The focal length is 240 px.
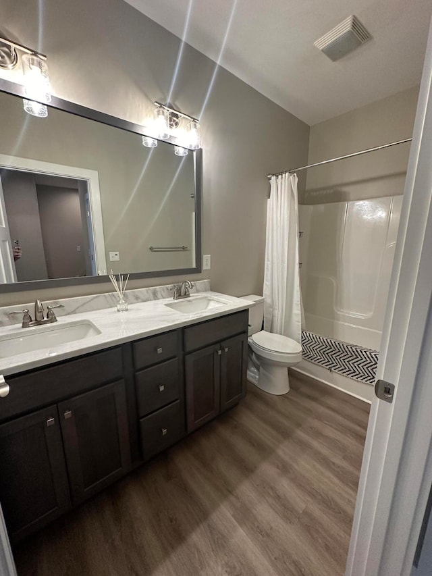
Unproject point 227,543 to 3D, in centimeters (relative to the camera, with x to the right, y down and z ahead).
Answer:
(5, 114, 105)

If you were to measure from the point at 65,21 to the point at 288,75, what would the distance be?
1.60 m

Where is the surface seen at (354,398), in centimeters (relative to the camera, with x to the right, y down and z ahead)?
(118, 94, 201)

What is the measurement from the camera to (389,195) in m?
2.33

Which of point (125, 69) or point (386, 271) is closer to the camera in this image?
point (125, 69)

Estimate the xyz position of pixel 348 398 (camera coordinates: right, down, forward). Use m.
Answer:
(1.13, 0.94, 2.01)

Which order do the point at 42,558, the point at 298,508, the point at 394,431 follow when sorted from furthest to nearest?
the point at 298,508
the point at 42,558
the point at 394,431

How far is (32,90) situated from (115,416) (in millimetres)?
1655

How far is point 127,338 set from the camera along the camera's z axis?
3.64 feet

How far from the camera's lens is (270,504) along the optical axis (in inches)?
47.6

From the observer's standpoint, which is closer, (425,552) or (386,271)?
(425,552)

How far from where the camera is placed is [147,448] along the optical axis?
130 centimetres

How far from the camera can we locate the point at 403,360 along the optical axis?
0.56 metres

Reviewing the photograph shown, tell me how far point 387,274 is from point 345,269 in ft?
1.29

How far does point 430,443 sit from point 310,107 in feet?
9.48

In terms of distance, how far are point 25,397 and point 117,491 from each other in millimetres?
796

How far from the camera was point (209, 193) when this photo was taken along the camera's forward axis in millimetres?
1962

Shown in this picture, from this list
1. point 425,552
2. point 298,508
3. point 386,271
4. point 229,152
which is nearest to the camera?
point 425,552

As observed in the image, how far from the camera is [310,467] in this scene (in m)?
1.40

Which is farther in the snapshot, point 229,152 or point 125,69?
point 229,152

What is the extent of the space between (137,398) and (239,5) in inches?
90.9

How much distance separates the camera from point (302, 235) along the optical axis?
286 centimetres

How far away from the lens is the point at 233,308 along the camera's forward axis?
61.8 inches
